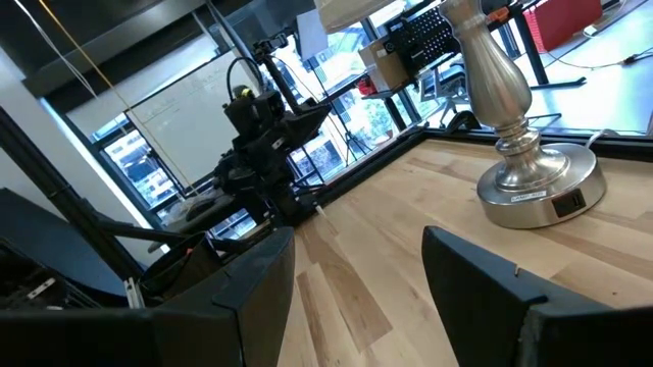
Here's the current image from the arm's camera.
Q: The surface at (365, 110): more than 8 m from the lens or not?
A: No
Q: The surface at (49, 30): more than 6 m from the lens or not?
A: No
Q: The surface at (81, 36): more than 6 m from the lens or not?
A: No
